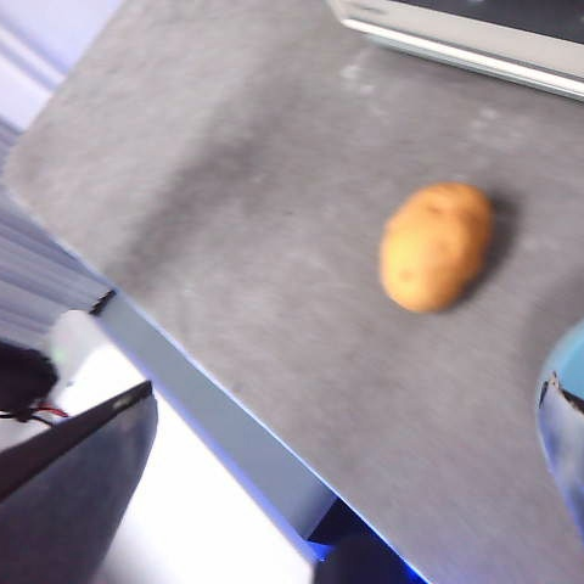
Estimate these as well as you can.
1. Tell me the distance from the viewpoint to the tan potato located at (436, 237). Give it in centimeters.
About 35.3 centimeters from the camera.
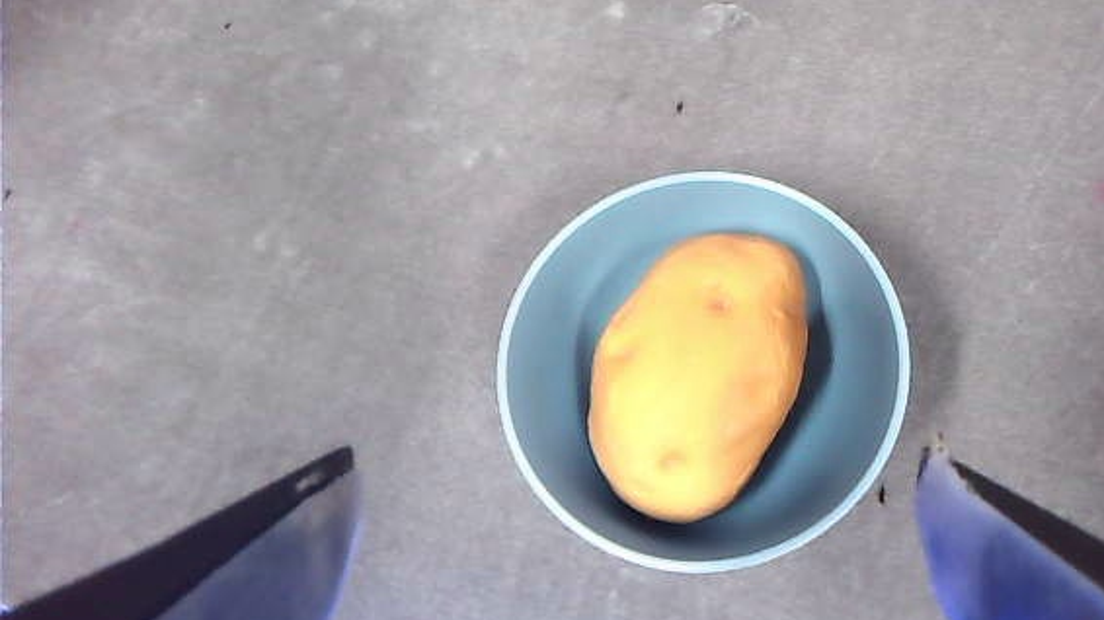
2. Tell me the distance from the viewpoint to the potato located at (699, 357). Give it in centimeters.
About 25.9 centimeters from the camera.
